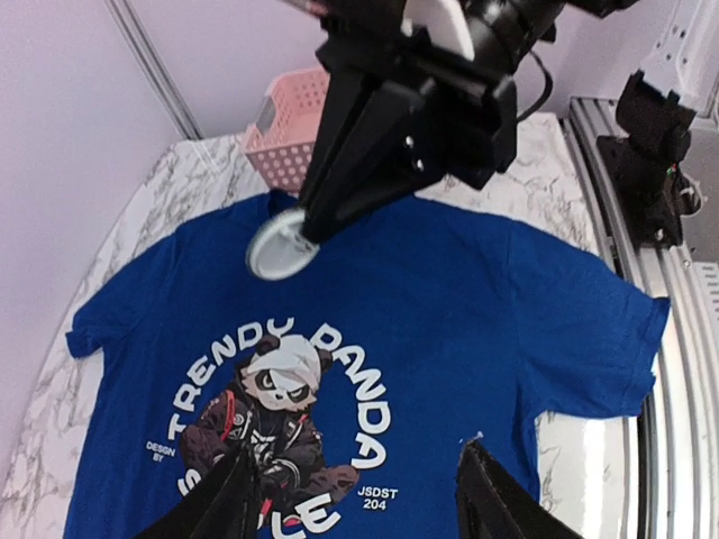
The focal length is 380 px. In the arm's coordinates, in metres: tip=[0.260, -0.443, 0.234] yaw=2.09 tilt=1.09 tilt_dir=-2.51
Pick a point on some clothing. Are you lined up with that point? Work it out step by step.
Clothing: pixel (440, 325)
Where the gripper would land, going straight down: (414, 494)
Offset right in the picture ≈ 0.031 m
Offset up in the picture ≈ 0.146 m
Picture right, in the arm's axes = (cos(yaw), sin(yaw)) = (cos(2.09), sin(2.09)) = (-0.496, 0.868)
Picture up, in the arm's axes = (-sin(yaw), cos(yaw)) = (-0.868, -0.496)
Move = offset right × picture right + offset up × picture up = 0.031 × (-0.496, 0.868) + 0.146 × (-0.868, -0.496) = (-0.142, -0.046) m
Target = tip + move = (0.260, -0.443) + (-0.142, -0.046) = (0.118, -0.489) m
Distance to move = √((-0.142)² + (-0.046)²) = 0.149 m
Lined up (within 0.02 m)? 0.149 ≥ 0.02, so no
